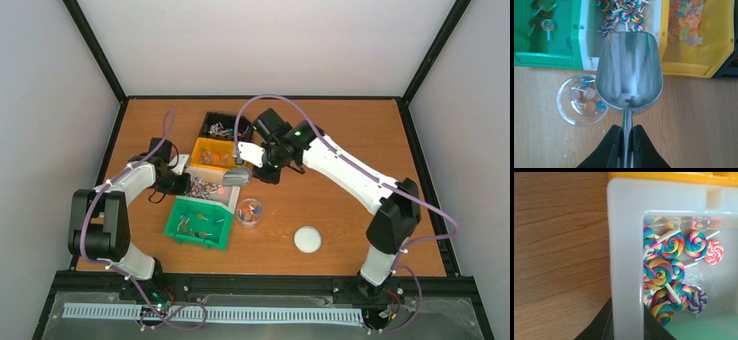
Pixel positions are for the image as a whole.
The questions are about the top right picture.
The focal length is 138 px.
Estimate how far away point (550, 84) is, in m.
0.266
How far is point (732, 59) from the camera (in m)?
0.230
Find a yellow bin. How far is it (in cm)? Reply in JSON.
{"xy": [696, 66], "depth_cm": 24.0}
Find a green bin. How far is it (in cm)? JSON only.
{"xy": [548, 58], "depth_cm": 21.9}
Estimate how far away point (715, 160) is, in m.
0.294
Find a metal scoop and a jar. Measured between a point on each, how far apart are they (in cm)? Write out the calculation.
Metal scoop: pixel (629, 70), depth ≈ 11.2 cm
Jar: pixel (566, 115), depth ≈ 26.7 cm
Difference across the image ≈ 14.1 cm
Depth difference = 26.7 − 11.2 = 15.5 cm
Distance = √(difference across the image² + depth difference²) = √(14.1² + 15.5²) = 21.0 cm
